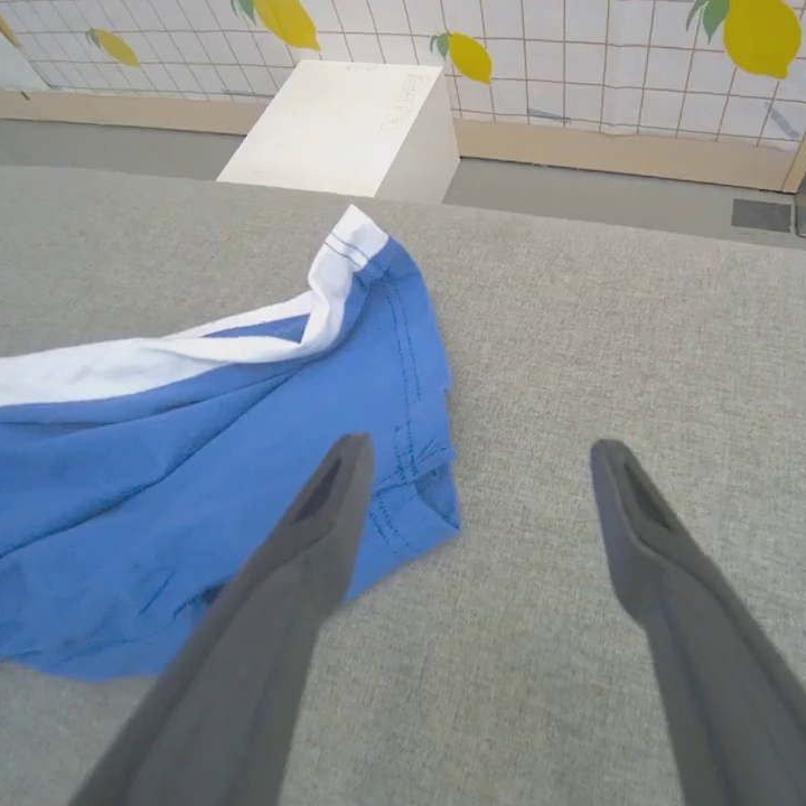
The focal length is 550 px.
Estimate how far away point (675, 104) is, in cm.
67.1
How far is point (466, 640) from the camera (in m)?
0.18
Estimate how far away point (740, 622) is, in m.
0.07
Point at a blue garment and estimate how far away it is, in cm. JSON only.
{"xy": [17, 513], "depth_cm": 19.1}
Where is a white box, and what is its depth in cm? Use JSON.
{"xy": [350, 136], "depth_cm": 69.6}
